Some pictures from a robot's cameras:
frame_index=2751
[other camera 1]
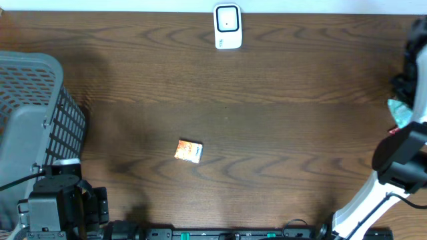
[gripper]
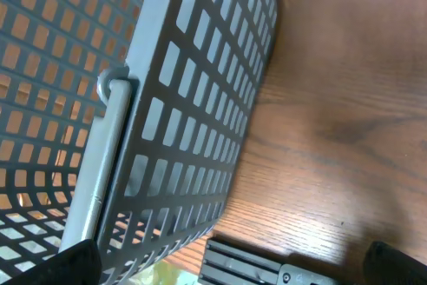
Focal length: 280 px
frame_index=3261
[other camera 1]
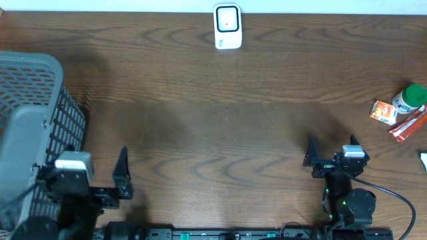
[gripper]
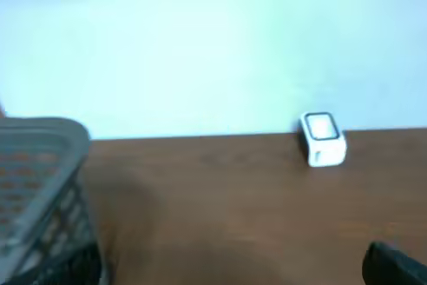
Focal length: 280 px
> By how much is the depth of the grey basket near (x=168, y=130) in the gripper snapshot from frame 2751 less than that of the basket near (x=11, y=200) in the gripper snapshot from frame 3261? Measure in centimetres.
18.8
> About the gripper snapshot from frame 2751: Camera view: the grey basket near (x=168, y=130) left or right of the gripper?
left
